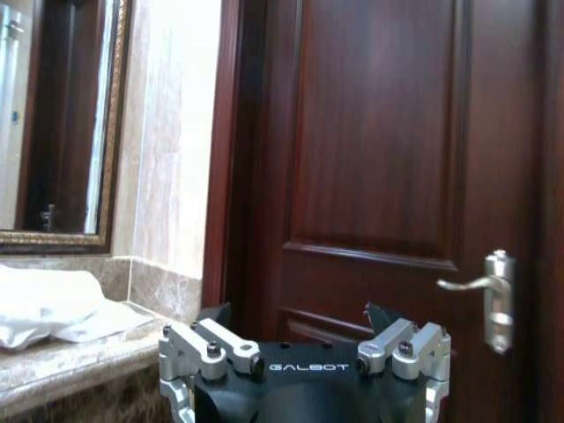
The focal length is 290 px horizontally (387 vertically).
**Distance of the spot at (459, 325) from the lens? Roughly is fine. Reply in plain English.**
59 cm, roughly.

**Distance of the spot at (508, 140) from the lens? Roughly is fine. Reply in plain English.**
57 cm, roughly.

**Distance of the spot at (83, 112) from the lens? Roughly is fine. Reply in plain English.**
152 cm, roughly.

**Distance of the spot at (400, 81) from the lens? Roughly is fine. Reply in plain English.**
69 cm, roughly.

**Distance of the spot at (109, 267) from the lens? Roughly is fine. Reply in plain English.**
97 cm, roughly.

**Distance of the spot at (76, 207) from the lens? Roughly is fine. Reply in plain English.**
149 cm, roughly.

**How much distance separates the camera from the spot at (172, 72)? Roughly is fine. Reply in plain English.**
Approximately 101 cm.

